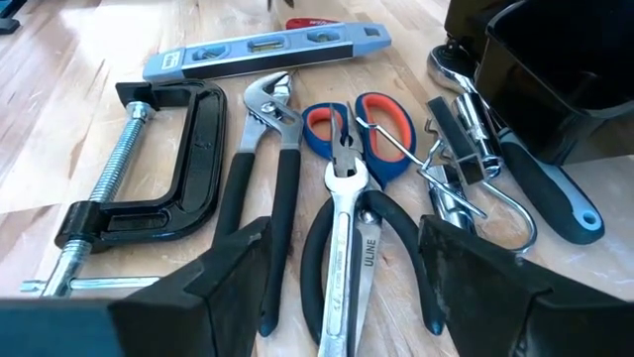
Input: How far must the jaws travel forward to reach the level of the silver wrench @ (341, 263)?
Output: 37 millimetres
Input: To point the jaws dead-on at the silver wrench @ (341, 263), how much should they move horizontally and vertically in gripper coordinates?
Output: right by 2 millimetres, down by 39 millimetres
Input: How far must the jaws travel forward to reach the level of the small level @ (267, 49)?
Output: 217 millimetres
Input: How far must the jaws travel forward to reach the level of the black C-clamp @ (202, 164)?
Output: 106 millimetres
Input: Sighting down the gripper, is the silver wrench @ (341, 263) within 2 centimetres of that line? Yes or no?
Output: no
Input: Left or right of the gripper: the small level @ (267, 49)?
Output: left
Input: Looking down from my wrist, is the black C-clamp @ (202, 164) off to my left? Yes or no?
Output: yes
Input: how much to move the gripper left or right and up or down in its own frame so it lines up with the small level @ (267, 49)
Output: left by 55 millimetres, up by 62 millimetres
